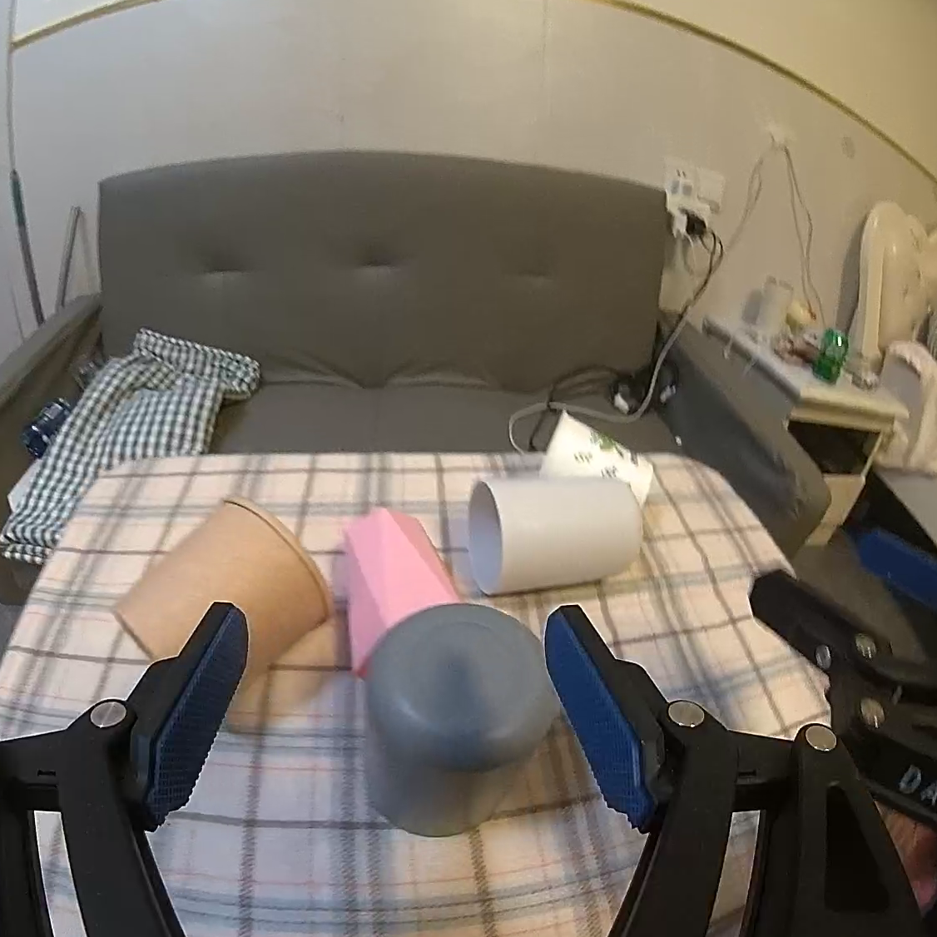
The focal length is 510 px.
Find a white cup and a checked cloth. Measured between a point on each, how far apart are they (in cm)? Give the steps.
White cup: pixel (536, 534), depth ≈ 28.3 cm
Checked cloth: pixel (290, 884), depth ≈ 17.2 cm
Offset across the image ≈ 19.5 cm
Depth offset = 28.3 − 17.2 = 11.1 cm
Distance = √(offset across the image² + depth offset²) = √(19.5² + 11.1²) = 22.4 cm
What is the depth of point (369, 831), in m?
0.197
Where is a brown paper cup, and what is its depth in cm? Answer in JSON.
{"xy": [240, 557], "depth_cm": 23.2}
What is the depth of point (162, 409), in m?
0.764
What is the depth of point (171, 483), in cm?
39.7
